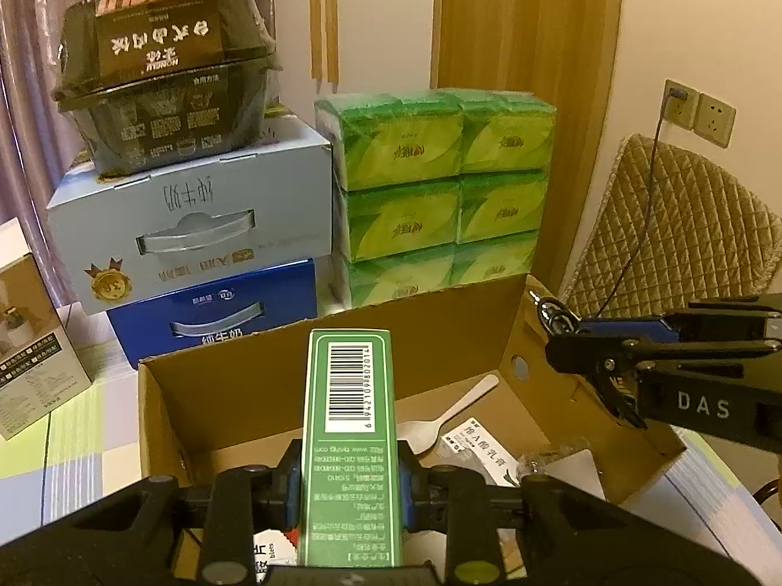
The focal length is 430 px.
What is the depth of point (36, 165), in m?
0.946
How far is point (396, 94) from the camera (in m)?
0.382
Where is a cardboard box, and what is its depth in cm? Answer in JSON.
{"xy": [145, 235], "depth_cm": 35.6}
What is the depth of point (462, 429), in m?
0.368
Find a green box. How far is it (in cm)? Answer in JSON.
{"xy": [350, 522], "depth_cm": 11.6}
